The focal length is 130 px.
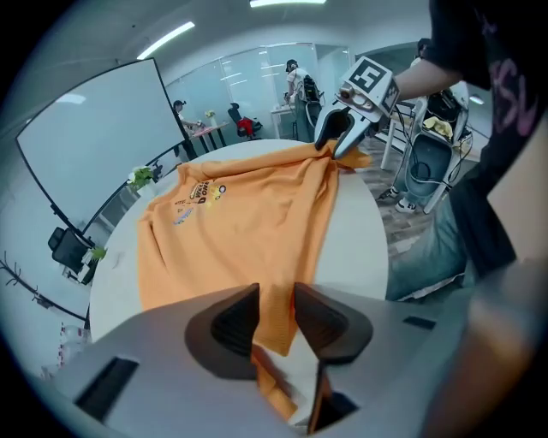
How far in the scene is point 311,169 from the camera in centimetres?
24.9

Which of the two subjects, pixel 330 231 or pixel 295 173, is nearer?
pixel 330 231

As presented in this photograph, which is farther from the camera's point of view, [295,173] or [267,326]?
[295,173]

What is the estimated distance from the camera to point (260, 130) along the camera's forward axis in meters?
3.055

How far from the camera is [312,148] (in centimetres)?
25.3

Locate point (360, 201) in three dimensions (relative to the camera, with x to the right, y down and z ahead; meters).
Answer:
(0.152, -0.036, 0.204)

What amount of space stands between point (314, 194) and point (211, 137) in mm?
3415

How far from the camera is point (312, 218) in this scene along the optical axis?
190mm

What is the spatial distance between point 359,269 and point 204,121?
4.228 meters

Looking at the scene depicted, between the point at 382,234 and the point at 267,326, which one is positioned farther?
the point at 382,234

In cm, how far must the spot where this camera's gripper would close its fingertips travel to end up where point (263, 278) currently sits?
4.3

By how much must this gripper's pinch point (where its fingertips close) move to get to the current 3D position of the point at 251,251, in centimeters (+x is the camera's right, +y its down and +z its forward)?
(-4.0, -1.3, 6.3)

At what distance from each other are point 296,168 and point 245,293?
25.6 centimetres

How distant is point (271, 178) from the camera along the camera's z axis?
262mm

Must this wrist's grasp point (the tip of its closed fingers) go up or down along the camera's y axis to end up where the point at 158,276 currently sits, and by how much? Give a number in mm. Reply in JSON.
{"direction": "down", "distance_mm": 43}

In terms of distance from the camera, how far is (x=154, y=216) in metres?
0.247

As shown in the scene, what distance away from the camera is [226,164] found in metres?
0.306

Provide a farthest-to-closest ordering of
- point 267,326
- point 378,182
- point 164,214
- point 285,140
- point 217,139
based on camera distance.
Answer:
point 217,139 > point 378,182 > point 285,140 > point 164,214 > point 267,326

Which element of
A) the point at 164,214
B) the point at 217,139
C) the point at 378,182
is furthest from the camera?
the point at 217,139

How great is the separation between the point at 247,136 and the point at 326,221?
3557 millimetres

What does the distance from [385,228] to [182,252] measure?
1354 mm

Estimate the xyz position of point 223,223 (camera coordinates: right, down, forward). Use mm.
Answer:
(-91, 4, 221)

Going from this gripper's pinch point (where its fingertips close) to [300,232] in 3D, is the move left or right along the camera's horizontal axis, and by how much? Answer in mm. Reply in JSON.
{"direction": "right", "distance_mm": 26}

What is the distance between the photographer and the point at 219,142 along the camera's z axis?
2.869 meters

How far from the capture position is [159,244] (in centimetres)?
19.4

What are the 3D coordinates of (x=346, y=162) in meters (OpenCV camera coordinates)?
(0.158, -0.131, 0.249)

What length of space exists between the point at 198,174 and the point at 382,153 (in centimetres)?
278.2
